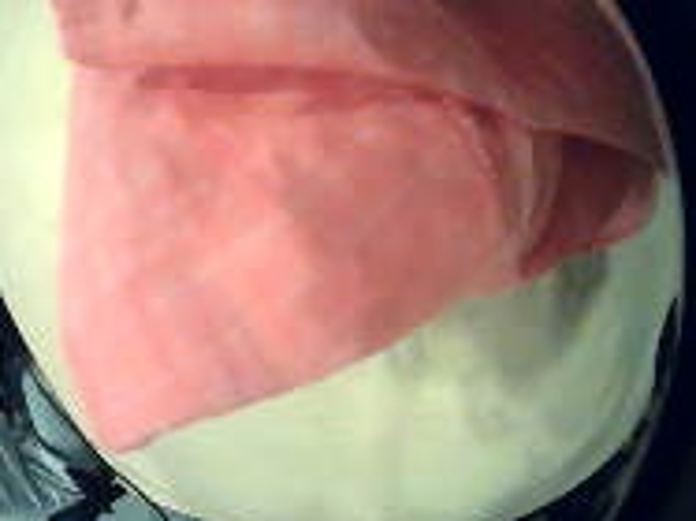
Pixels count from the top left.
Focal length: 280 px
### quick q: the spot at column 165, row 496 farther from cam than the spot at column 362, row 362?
yes

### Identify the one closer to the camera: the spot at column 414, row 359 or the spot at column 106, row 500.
spot at column 414, row 359

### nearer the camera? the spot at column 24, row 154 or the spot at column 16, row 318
spot at column 24, row 154

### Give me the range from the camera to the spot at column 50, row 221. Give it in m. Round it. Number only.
0.11

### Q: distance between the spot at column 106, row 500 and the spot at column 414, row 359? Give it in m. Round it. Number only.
1.28

